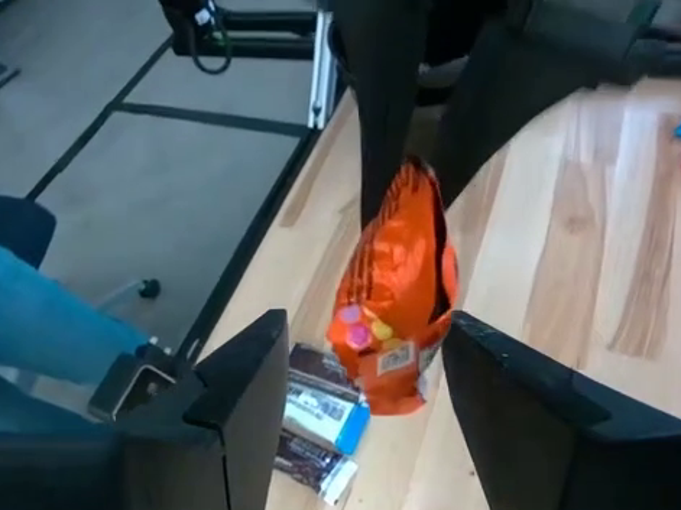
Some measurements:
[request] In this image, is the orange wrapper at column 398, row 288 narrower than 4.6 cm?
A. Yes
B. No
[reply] A. Yes
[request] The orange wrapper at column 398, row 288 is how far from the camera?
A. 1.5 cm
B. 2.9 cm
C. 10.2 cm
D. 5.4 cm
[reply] C. 10.2 cm
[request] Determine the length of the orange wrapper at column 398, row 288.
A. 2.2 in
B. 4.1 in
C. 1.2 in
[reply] A. 2.2 in
